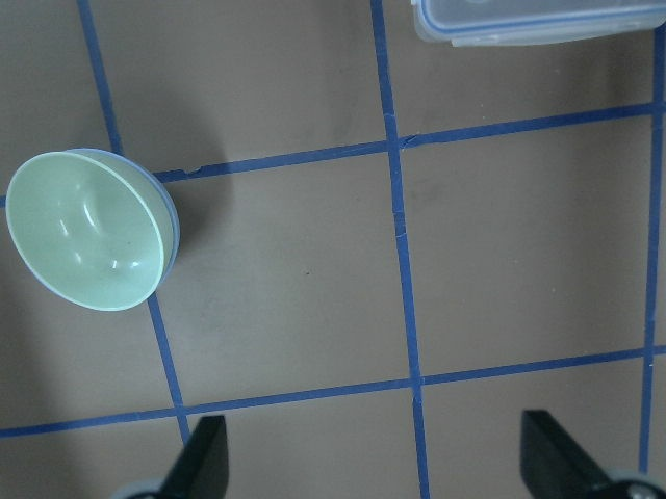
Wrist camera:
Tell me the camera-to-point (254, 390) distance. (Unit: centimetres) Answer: Approx. 49.4 centimetres.
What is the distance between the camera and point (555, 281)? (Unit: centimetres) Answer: Approx. 47.0 centimetres.
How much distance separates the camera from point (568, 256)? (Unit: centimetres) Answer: Approx. 46.5 centimetres.
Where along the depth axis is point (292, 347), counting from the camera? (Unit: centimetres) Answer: Approx. 48.4 centimetres.
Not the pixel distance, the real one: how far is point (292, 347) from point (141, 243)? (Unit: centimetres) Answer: Approx. 17.6 centimetres.
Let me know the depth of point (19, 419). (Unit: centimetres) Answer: Approx. 49.3 centimetres.
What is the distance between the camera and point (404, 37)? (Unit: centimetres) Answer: Approx. 42.1 centimetres.
